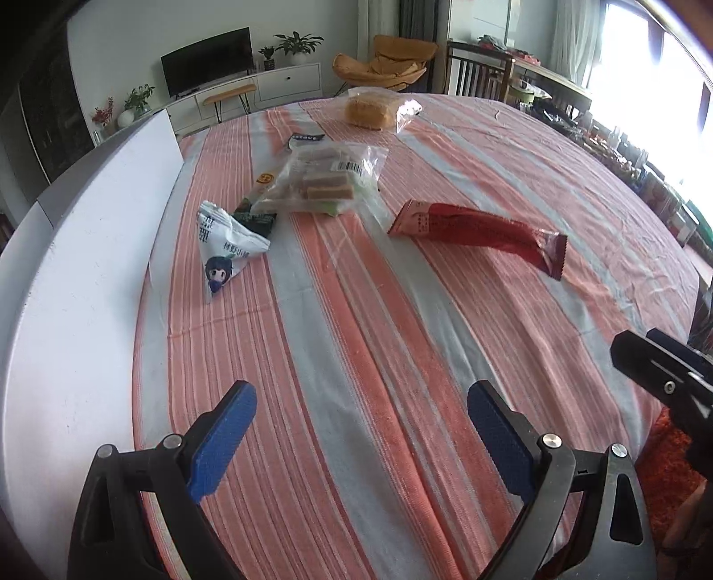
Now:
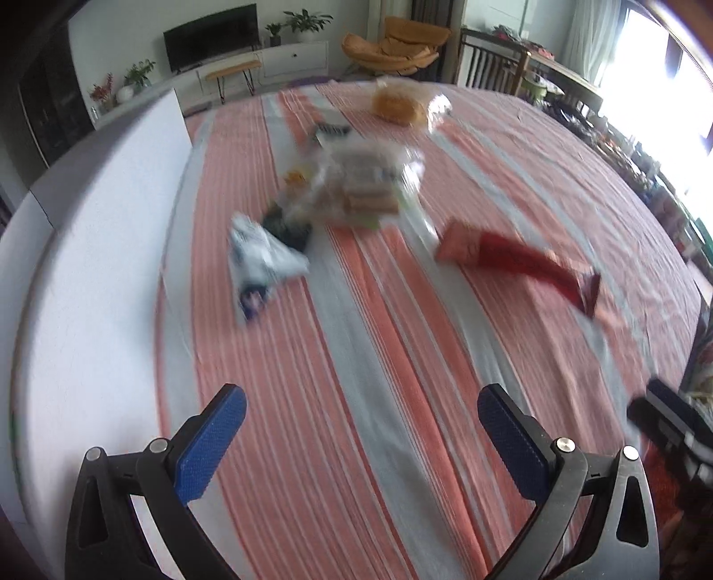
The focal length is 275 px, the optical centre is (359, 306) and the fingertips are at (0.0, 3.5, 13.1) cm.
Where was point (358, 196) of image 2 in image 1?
[315, 185]
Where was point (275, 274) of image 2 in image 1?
[236, 250]
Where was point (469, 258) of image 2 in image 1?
[421, 230]
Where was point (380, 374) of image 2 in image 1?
[328, 338]
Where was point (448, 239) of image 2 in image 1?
[402, 216]
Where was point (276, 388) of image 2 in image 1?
[232, 353]
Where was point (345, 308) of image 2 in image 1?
[300, 281]
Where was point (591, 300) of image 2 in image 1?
[557, 261]
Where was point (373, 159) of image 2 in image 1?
[334, 155]
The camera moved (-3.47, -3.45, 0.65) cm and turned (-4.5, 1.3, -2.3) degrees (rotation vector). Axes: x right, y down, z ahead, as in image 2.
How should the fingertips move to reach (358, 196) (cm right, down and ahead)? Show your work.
Match in image 1: (315, 185)
Lens distortion: too large to triangulate
Depth by eye ≈ 18.6 cm
Right of the camera ≈ -0.1 cm
Down from the camera ≈ -7.8 cm
From the fingertips = (right, down, depth) - fingertips = (-0.1, -7.8, 18.6) - (0.0, 3.5, 13.1) = (-0.1, -11.3, 5.5) cm
Between the fingers? no
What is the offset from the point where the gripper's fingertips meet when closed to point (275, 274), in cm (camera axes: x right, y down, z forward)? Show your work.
Match in image 1: (236, 250)
Lens distortion: too large to triangulate
Depth by eye ≈ 15.7 cm
Right of the camera ≈ -5.0 cm
Down from the camera ≈ -1.9 cm
From the fingertips = (right, down, depth) - fingertips = (-5.0, -1.9, 15.7) - (0.0, 3.5, 13.1) = (-5.0, -5.4, 2.6) cm
Between the fingers? no
